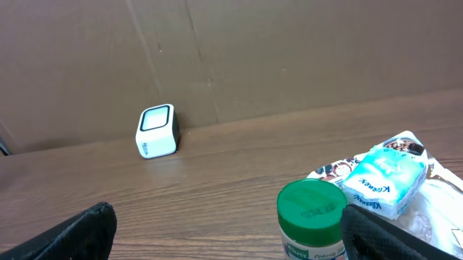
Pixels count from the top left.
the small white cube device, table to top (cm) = 8.5
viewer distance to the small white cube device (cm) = 53.2
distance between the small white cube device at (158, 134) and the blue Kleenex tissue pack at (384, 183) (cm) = 44.1
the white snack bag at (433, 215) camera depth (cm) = 22.1
